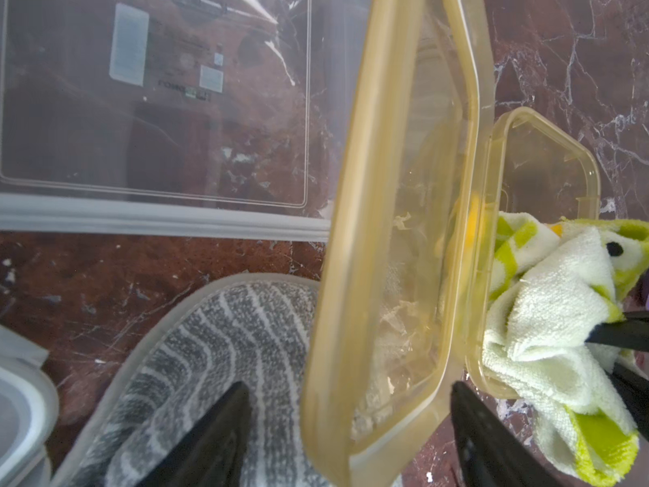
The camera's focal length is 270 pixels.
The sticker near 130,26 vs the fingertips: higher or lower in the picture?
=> Higher
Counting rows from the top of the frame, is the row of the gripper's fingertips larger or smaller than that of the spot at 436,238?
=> Larger
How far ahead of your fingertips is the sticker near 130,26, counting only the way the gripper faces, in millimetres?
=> ~102 millimetres
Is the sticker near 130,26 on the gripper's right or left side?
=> Left
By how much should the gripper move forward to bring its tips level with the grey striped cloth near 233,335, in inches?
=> ~1.4 inches
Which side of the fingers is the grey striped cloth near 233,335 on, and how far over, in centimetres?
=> Left 5.7 centimetres
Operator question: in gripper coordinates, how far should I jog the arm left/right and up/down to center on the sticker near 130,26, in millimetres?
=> Left 109 millimetres, up 116 millimetres
